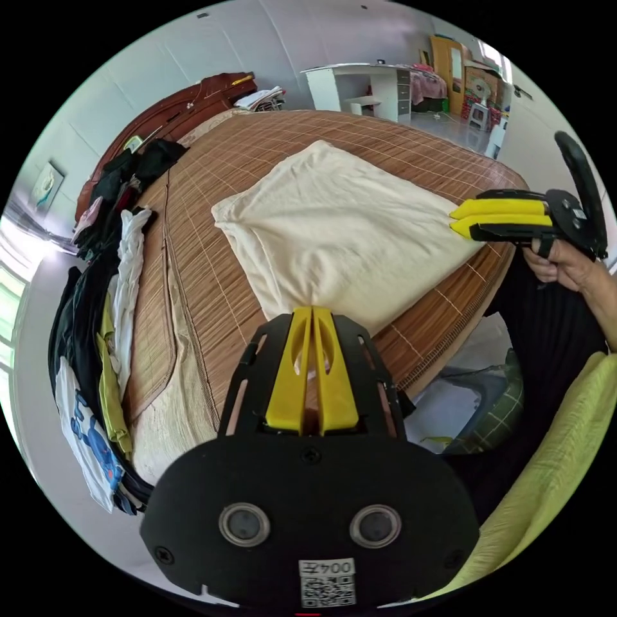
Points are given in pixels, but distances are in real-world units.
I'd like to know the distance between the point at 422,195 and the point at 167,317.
approximately 63.6 centimeters

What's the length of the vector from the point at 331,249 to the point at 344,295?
approximately 9.5 centimeters

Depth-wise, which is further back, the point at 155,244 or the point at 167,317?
the point at 155,244

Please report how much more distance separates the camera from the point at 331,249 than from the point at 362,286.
approximately 4.8 centimeters

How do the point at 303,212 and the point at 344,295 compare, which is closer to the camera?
the point at 344,295

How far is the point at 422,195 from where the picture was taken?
approximately 26.8 centimeters

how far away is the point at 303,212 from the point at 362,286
approximately 22.1 centimeters

